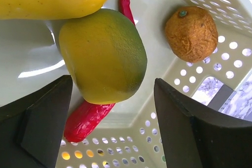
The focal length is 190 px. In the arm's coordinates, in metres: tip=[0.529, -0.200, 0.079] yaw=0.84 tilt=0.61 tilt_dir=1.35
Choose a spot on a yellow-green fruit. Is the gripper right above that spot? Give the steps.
Yellow-green fruit: pixel (104, 56)
Spot straight below the gripper: (111, 82)
Gap right in the image ≈ -0.010 m
Gap up in the image ≈ 0.034 m
Image right, in the arm's axes = (cos(yaw), sin(yaw)) = (cos(0.84), sin(0.84)) = (0.667, 0.745)
Image up, in the arm's axes = (-sin(yaw), cos(yaw)) = (-0.745, 0.667)
Move = gap right × image right + gap up × image up = -0.010 × (0.667, 0.745) + 0.034 × (-0.745, 0.667) = (-0.032, 0.015) m
Target = tip + move = (0.529, -0.200) + (-0.032, 0.015) = (0.497, -0.185) m
Distance to move = √((-0.032)² + 0.015²) = 0.035 m
Lined up (within 0.02 m)? 0.035 ≥ 0.02, so no
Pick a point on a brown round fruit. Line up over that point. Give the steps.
Brown round fruit: pixel (192, 33)
Spot straight below the gripper: (111, 82)
Gap right in the image ≈ 0.095 m
Gap up in the image ≈ 0.014 m
Image right, in the arm's axes = (cos(yaw), sin(yaw)) = (cos(0.84), sin(0.84)) = (0.667, 0.745)
Image up, in the arm's axes = (-sin(yaw), cos(yaw)) = (-0.745, 0.667)
Move = gap right × image right + gap up × image up = 0.095 × (0.667, 0.745) + 0.014 × (-0.745, 0.667) = (0.053, 0.080) m
Target = tip + move = (0.529, -0.200) + (0.053, 0.080) = (0.582, -0.120) m
Distance to move = √(0.053² + 0.080²) = 0.096 m
Already lined up (within 0.02 m)? 0.096 ≥ 0.02, so no
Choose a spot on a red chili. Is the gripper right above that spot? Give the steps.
Red chili: pixel (90, 116)
Spot straight below the gripper: (111, 82)
Gap right in the image ≈ -0.012 m
Gap up in the image ≈ -0.060 m
Image right, in the arm's axes = (cos(yaw), sin(yaw)) = (cos(0.84), sin(0.84)) = (0.667, 0.745)
Image up, in the arm's axes = (-sin(yaw), cos(yaw)) = (-0.745, 0.667)
Move = gap right × image right + gap up × image up = -0.012 × (0.667, 0.745) + (-0.060) × (-0.745, 0.667) = (0.037, -0.049) m
Target = tip + move = (0.529, -0.200) + (0.037, -0.049) = (0.566, -0.249) m
Distance to move = √(0.037² + (-0.049)²) = 0.061 m
Lined up (within 0.02 m)? 0.061 ≥ 0.02, so no
